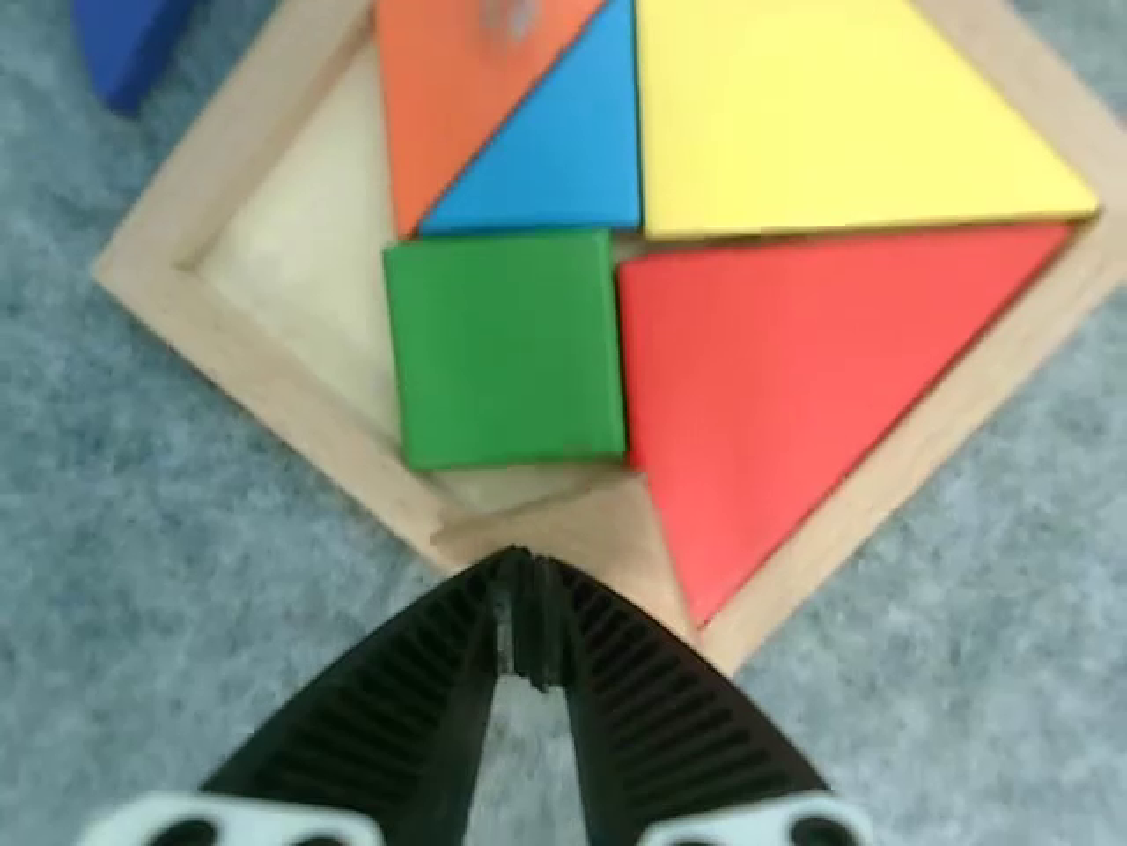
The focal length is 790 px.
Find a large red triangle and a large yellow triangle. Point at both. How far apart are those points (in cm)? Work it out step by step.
Large red triangle: at (793, 390), depth ≈ 12.5 cm
Large yellow triangle: at (830, 104), depth ≈ 11.7 cm
Difference in the image plane ≈ 4.2 cm
Depth difference = 12.5 - 11.7 = 0.8 cm
Distance = sqrt(difference in the image plane^2 + depth difference^2) = sqrt(4.2^2 + 0.8^2) = 4.3 cm
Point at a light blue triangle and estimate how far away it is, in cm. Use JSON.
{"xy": [555, 161], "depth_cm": 11.9}
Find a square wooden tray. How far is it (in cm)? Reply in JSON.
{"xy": [168, 289], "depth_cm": 12.6}
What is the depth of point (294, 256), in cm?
13.0
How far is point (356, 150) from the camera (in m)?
0.127
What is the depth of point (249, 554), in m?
0.142
